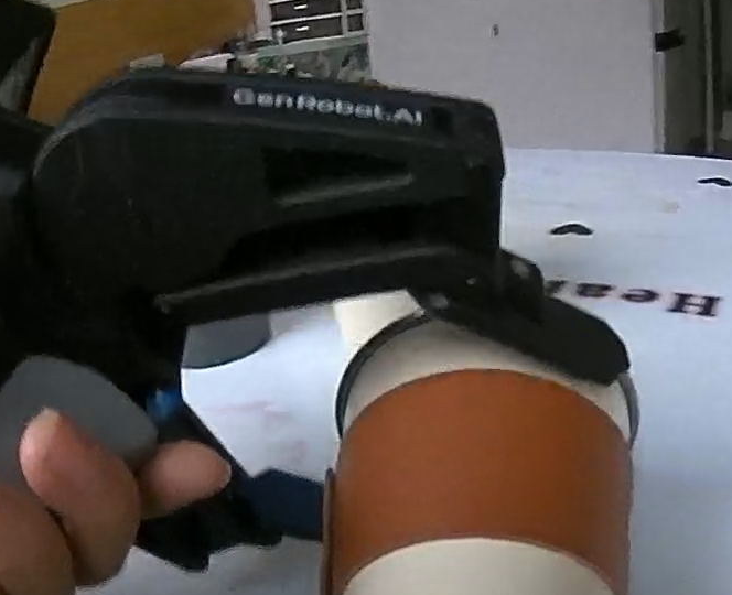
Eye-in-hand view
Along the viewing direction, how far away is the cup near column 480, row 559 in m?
0.12 m
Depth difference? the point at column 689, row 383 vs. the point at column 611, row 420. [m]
0.16 m
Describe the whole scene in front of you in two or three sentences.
A black gripper with a hand holding it reaches over a cream cylindrical container with a wide orange-brown band. The container is at a white surface with some dark printed lettering and small black marks on it. Behind it are a pale wall or door, a wooden panel and what look like drawers.
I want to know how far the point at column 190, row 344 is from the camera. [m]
0.40 m
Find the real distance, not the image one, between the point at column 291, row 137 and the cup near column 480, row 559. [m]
0.08 m
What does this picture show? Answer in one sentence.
It shows a hand-held black gripper at a cream and brown cylindrical container over a white surface in a room.
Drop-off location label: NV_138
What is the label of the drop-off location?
The drop-off location label is NV_138.
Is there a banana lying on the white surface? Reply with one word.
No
